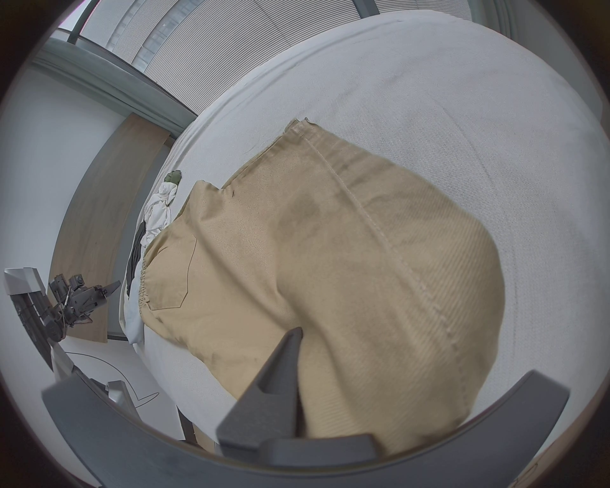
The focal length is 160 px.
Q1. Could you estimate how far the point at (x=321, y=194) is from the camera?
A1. About 0.118 m.

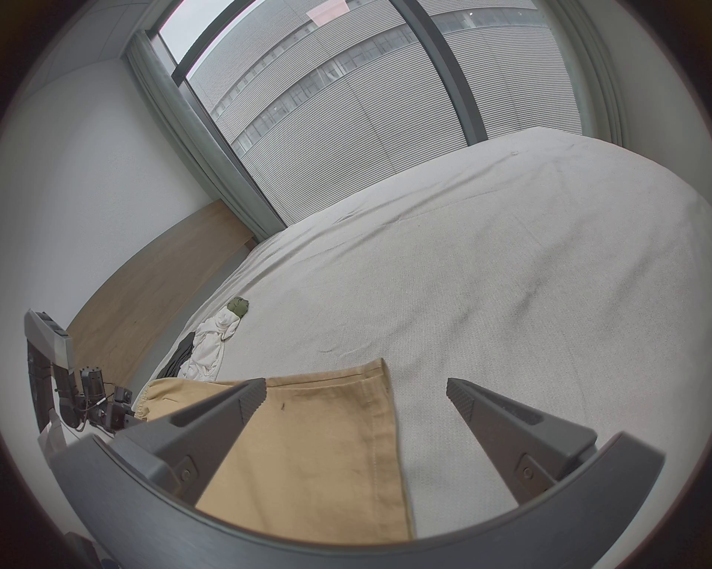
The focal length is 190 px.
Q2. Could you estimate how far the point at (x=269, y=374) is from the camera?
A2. About 0.261 m.

